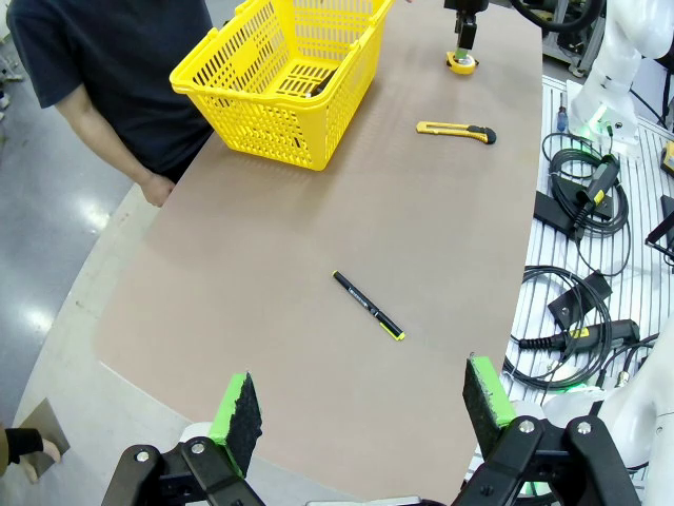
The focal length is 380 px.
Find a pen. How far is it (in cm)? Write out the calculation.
Pixel: (384, 320)
Endpoints: (332, 272), (402, 338)
Size in pixels = √((402 − 332)² + (338 − 272)²) = 96 px
True size ≈ 13.4 cm
Depth = focal length × true size ÷ size in pixels = 380 × 13.4 ÷ 96 = 53.0 cm
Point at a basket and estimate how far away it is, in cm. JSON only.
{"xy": [254, 73], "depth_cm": 65.3}
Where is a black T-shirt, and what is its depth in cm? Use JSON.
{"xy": [116, 46], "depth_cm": 56.3}
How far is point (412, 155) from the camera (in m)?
0.62
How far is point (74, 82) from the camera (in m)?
0.55
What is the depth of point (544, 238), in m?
0.70
